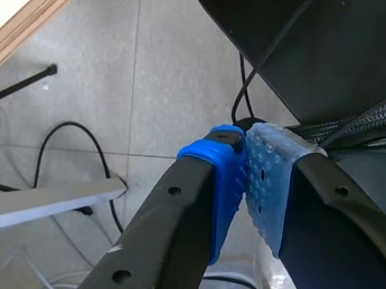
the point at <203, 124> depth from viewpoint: 918 mm.
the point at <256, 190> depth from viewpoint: 117 mm.
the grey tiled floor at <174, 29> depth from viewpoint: 928 mm.
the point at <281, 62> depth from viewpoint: 350 mm.
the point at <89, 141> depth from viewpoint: 983 mm.
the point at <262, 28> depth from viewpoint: 353 mm.
